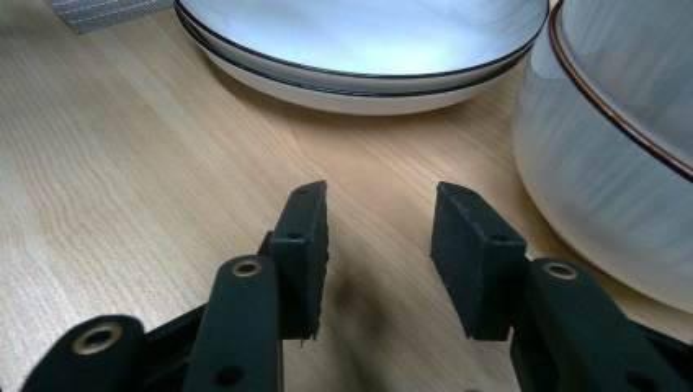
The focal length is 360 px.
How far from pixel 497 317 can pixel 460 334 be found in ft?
0.127

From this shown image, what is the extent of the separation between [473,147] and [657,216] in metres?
0.088

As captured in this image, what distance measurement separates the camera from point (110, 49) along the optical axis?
0.607 ft

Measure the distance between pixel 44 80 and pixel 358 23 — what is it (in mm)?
159

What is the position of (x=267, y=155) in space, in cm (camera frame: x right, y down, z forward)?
(-3.3, -1.6, 14.8)

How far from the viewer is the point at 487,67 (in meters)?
0.131

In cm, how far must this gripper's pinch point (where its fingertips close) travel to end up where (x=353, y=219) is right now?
2.1

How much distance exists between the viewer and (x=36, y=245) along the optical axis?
0.117 meters

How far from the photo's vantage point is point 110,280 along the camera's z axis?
11.2 centimetres

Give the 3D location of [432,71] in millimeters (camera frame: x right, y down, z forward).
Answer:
(42, -61, 174)

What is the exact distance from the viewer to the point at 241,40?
17.1 cm

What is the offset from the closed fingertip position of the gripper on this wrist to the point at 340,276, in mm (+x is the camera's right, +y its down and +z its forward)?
(-11, 21, 6)

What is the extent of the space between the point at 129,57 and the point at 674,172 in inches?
8.62

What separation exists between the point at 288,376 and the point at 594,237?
0.302 feet

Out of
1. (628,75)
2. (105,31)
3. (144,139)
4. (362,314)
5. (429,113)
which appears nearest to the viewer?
(628,75)

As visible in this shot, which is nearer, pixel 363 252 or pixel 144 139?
pixel 363 252

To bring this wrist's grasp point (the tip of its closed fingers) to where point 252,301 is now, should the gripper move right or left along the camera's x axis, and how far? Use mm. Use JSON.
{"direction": "left", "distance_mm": 25}

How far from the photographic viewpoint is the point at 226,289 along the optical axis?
6.3 centimetres

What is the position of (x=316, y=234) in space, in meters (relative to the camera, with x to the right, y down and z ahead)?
(-0.007, 0.009, 0.079)

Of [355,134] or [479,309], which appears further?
[355,134]

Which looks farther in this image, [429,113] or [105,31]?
[105,31]

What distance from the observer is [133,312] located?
10.6 centimetres

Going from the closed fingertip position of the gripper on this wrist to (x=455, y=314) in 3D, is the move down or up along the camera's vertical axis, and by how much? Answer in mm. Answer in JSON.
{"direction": "down", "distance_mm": 31}

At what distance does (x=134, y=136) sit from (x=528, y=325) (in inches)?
6.17

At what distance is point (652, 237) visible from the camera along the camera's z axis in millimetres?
80

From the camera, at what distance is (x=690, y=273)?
0.261ft

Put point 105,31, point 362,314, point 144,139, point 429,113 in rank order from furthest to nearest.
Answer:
point 105,31 > point 429,113 > point 144,139 > point 362,314
